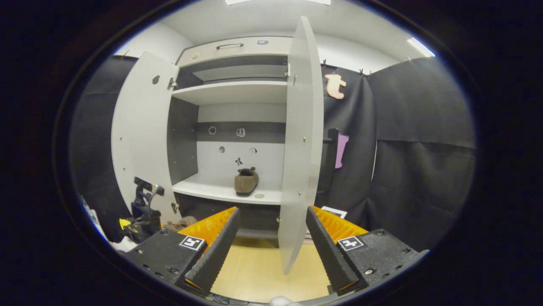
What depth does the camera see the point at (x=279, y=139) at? ~70.3 centimeters
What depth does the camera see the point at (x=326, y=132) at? ~93.4 centimeters
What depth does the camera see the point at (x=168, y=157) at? ~43.6 centimeters
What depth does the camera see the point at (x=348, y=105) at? ~88.3 centimeters
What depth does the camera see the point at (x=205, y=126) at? ~68.6 centimeters
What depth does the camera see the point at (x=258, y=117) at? ~68.5 centimeters
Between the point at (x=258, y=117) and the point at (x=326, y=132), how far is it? ~54.2 centimeters
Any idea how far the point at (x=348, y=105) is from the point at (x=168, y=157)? ~121.9 centimeters
